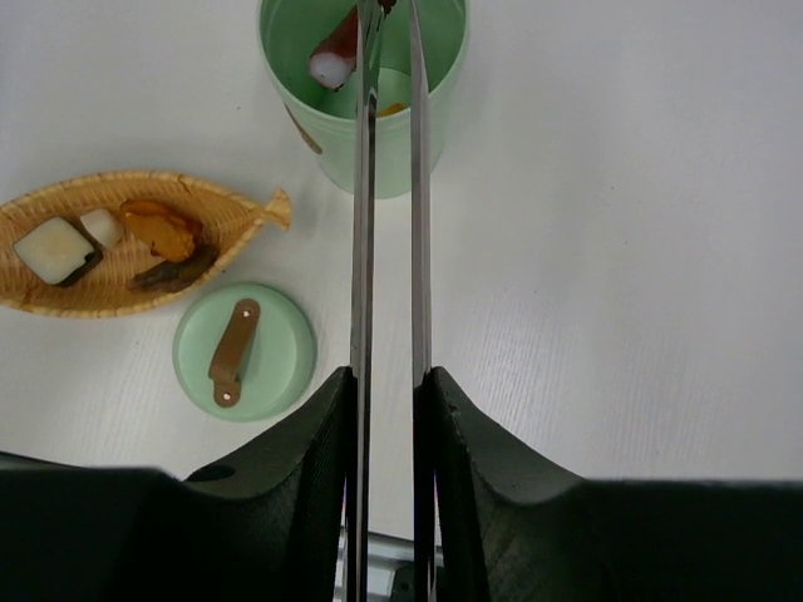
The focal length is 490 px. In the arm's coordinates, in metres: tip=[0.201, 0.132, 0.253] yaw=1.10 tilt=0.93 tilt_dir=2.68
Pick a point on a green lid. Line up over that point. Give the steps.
Green lid: pixel (277, 364)
Where the gripper would land: (395, 349)
Gap right in the image: about -0.088 m
Gap up in the image: about -0.011 m
Image right, in the arm's axes = (cos(yaw), sin(yaw)) = (cos(1.10), sin(1.10)) = (0.454, 0.891)
Image up, in the arm's axes = (-sin(yaw), cos(yaw)) = (-0.891, 0.454)
Move = gap right * image right + gap up * image up = -0.088 * (0.454, 0.891) + (-0.011) * (-0.891, 0.454) = (-0.030, -0.083) m
New position = tip + move = (0.201, 0.132) + (-0.030, -0.083) = (0.171, 0.049) m
Length of the move = sqrt((-0.030)^2 + (-0.083)^2) = 0.088 m
Already lined up (within 0.02 m)? 0.088 >= 0.02, so no
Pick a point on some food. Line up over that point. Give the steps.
Food: pixel (54, 250)
Where the gripper would land: (395, 349)
Gap right in the image: about -0.251 m
Gap up in the image: about 0.072 m
Image right, in the arm's axes = (cos(yaw), sin(yaw)) = (cos(1.10), sin(1.10)) = (0.454, 0.891)
Image up, in the arm's axes = (-sin(yaw), cos(yaw)) = (-0.891, 0.454)
Move = gap right * image right + gap up * image up = -0.251 * (0.454, 0.891) + 0.072 * (-0.891, 0.454) = (-0.178, -0.191) m
New position = tip + move = (0.201, 0.132) + (-0.178, -0.191) = (0.023, -0.059) m
Length of the move = sqrt((-0.178)^2 + (-0.191)^2) = 0.261 m
Already lined up (within 0.02 m)? 0.261 >= 0.02, so no
